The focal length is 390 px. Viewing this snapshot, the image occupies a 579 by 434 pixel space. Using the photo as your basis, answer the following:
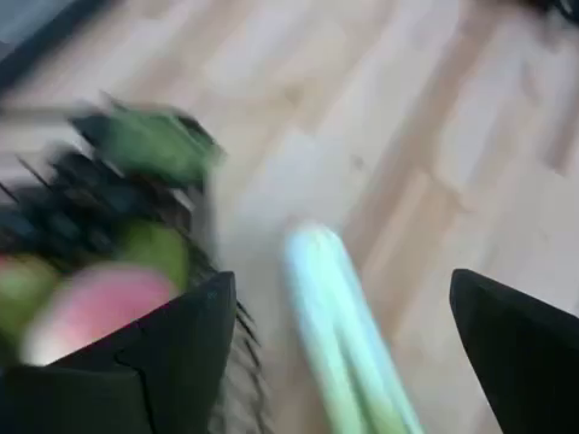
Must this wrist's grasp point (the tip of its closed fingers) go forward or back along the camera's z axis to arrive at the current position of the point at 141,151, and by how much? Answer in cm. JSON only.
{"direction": "forward", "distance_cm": 7.6}

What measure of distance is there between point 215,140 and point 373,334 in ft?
0.73

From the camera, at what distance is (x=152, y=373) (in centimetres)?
6.2

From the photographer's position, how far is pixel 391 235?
34.9cm

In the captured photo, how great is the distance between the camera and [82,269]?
0.763 ft

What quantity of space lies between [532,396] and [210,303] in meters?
0.07

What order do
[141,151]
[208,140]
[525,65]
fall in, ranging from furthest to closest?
[525,65]
[208,140]
[141,151]

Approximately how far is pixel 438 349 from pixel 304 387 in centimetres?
11.6

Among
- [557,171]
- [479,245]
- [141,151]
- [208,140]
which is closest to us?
[141,151]

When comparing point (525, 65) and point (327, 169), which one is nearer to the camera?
point (327, 169)

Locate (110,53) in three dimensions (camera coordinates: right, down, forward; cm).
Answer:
(-17.6, -16.1, 39.3)

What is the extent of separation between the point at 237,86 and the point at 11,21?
225 millimetres

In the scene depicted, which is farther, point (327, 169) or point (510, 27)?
point (510, 27)

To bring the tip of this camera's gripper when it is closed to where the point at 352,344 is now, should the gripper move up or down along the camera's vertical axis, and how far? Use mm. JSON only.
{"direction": "down", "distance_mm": 71}

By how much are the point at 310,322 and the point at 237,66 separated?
0.878 ft

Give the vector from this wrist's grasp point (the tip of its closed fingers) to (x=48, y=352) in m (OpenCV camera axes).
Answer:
(-0.124, 0.041, 0.071)

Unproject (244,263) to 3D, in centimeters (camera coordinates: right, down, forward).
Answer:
(-3.7, 3.9, 33.1)

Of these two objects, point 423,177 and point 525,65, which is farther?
point 525,65

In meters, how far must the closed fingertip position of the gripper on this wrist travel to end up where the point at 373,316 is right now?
0.23

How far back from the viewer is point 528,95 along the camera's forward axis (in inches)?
16.54

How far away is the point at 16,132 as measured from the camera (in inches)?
14.01

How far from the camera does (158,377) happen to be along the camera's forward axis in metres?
0.06

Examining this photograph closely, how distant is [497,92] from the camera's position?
418 millimetres

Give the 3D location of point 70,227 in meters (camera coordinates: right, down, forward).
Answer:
(-0.120, 0.006, 0.219)

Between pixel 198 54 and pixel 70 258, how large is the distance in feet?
0.85

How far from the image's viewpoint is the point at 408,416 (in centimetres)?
27.4

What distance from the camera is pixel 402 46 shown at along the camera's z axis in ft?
1.41
